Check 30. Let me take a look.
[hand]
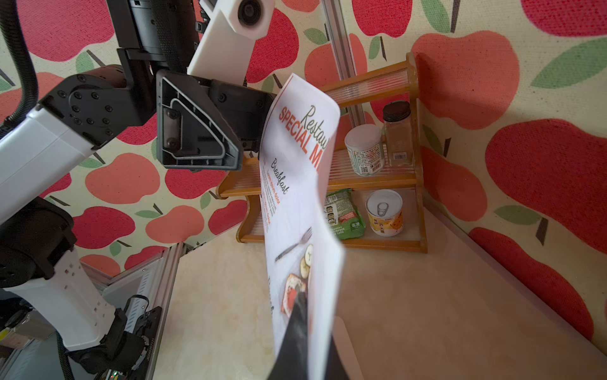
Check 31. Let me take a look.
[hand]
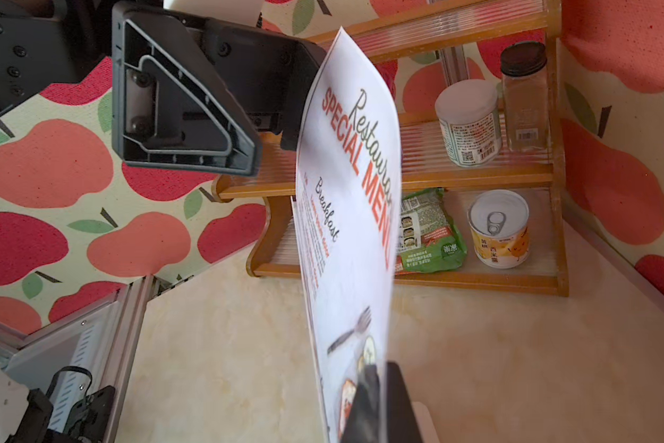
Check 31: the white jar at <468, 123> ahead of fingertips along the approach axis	30 centimeters
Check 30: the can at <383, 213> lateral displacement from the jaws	16 centimeters right
